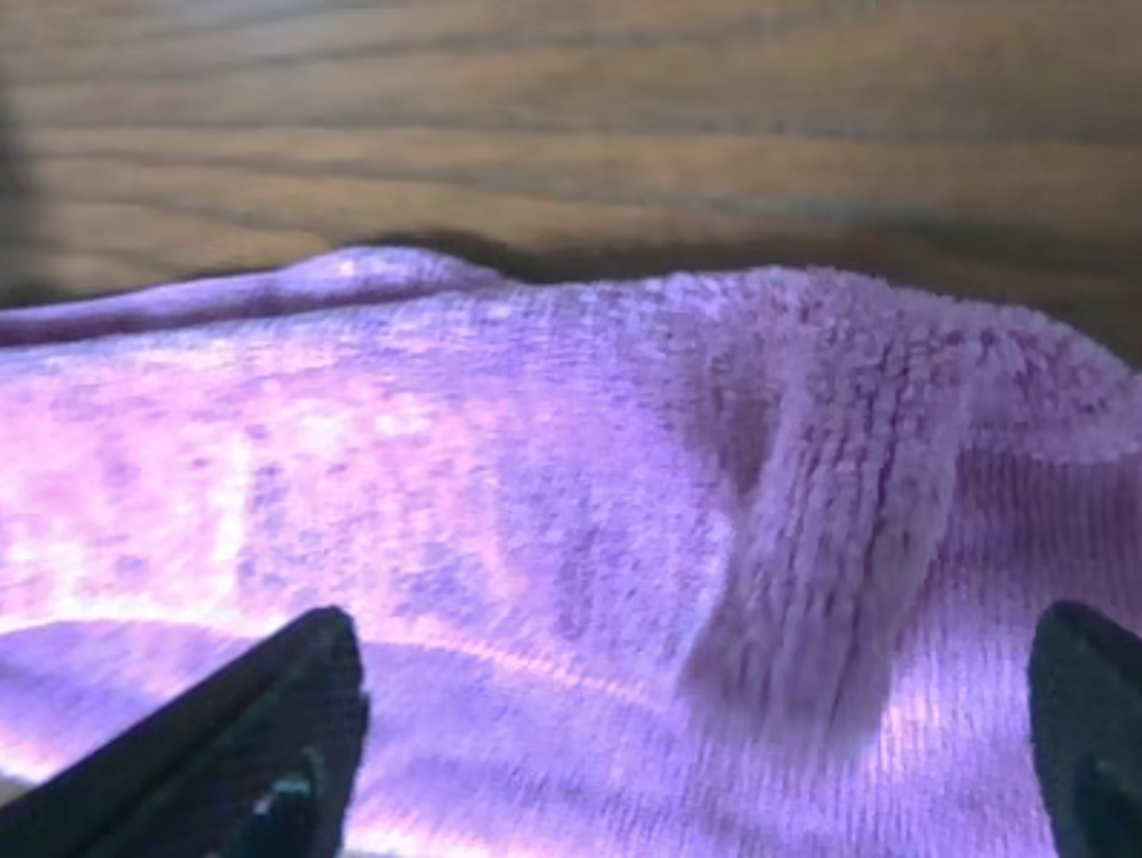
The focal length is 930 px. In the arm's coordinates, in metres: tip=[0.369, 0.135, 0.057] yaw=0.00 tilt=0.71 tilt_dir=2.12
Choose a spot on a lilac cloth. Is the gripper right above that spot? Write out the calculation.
Lilac cloth: pixel (695, 512)
Where the gripper would land: (770, 641)
Offset right in the picture ≈ -0.019 m
Offset up in the picture ≈ 0.015 m
Picture right, in the arm's axes = (cos(yaw), sin(yaw)) = (cos(0.00), sin(0.00)) = (1.000, 0.000)
Picture up, in the arm's axes = (-sin(yaw), cos(yaw)) = (0.000, 1.000)
Move = offset right · picture right + offset up · picture up = -0.019 · (1.000, 0.000) + 0.015 · (0.000, 1.000) = (-0.019, 0.015) m
New position = tip + move = (0.369, 0.135) + (-0.019, 0.015) = (0.350, 0.150) m
Distance to move = √((-0.019)² + 0.015²) = 0.024 m
Lined up (within 0.02 m)? 0.024 ≥ 0.02, so no
